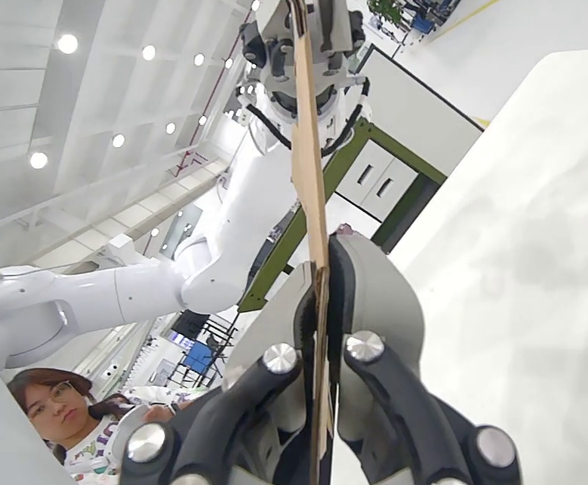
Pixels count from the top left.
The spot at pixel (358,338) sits 3.2 inches from the camera.
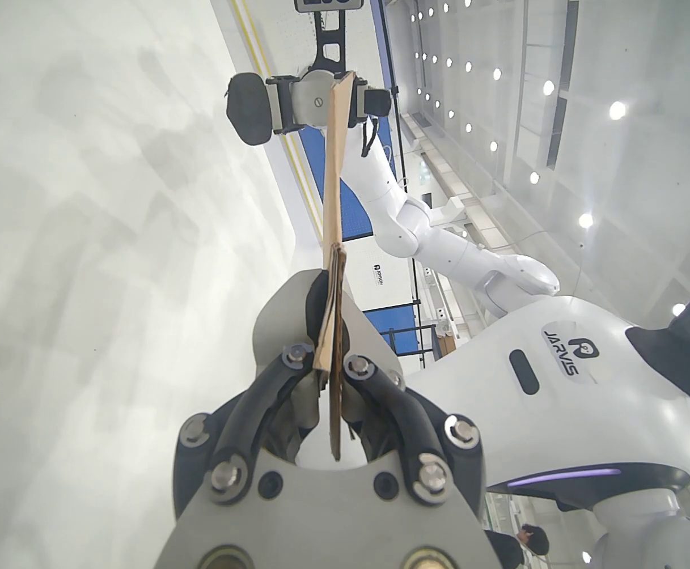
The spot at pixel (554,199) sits 167.9 inches from the camera.
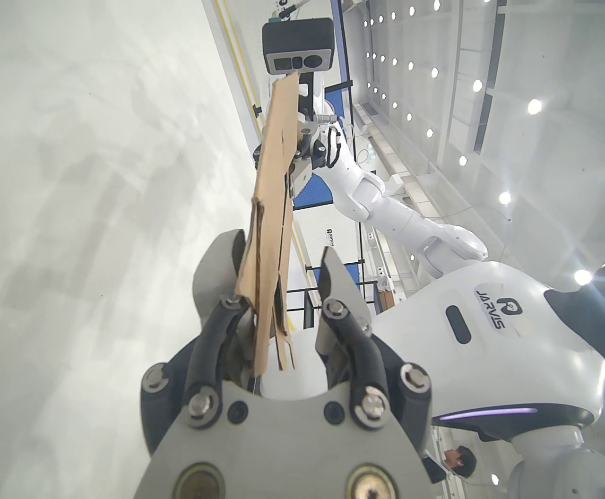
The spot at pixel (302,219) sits 145.1 inches from the camera.
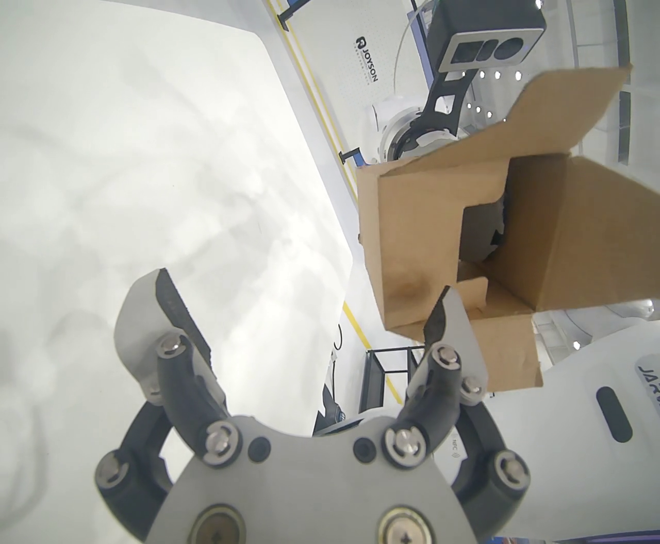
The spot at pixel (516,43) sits 5.6 inches from the camera.
